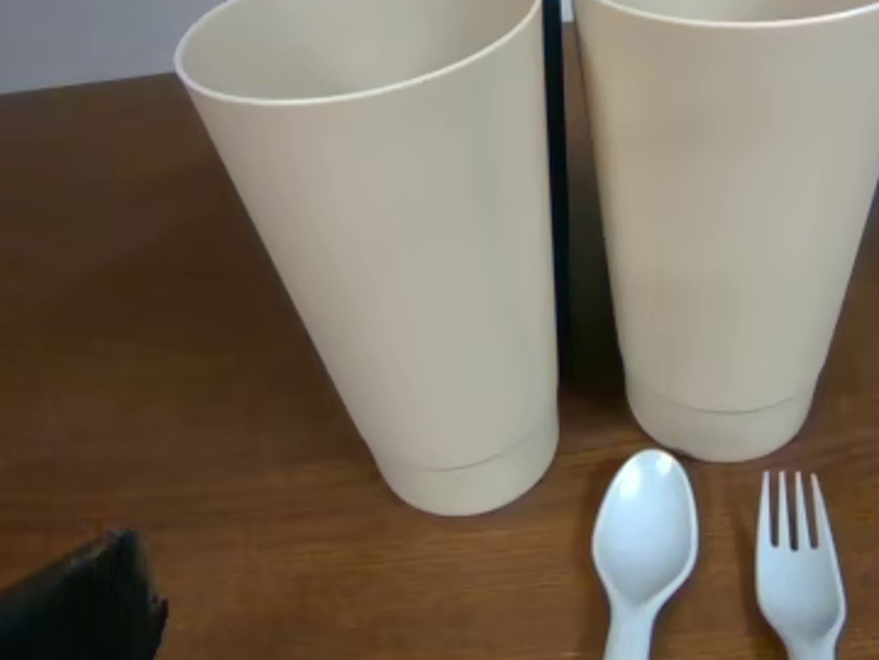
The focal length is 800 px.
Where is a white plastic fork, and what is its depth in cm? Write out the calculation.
Location: (797, 558)
Edges: (760, 608), (841, 591)
Apparent span = √((841 − 760)² + (608 − 591)²) = 83 px
Actual span ≈ 2.5 cm
Depth = focal length × actual span / apparent span = 800 × 2.5 / 83 = 24.1 cm
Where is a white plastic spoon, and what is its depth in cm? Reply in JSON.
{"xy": [645, 529], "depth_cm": 25.7}
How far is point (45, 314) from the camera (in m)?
0.39
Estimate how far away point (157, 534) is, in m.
0.29
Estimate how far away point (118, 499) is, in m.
0.30
